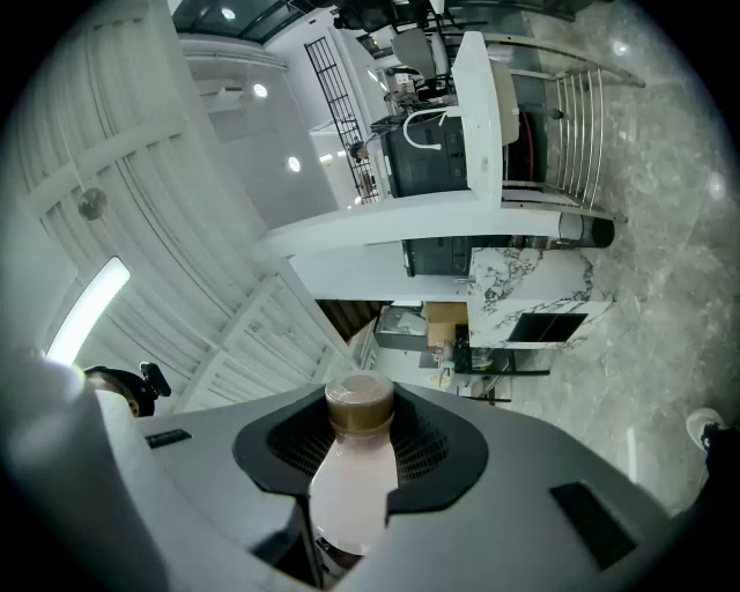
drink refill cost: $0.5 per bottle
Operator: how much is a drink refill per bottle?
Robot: A drink refill costs $0.5 per bottle.
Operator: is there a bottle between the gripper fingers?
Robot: Yes, a bottle is between the gripper fingers.
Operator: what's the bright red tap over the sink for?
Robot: the tap is white, not red
Operator: Give the 3D distance separating pixel 216,285 and the brown cap at 359,404. (Unit: m)
Robot: 2.01
Operator: distance from camera to the brown cap at 359,404? (Unit: m)
Robot: 0.08
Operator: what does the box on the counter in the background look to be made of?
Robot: brown cardboard
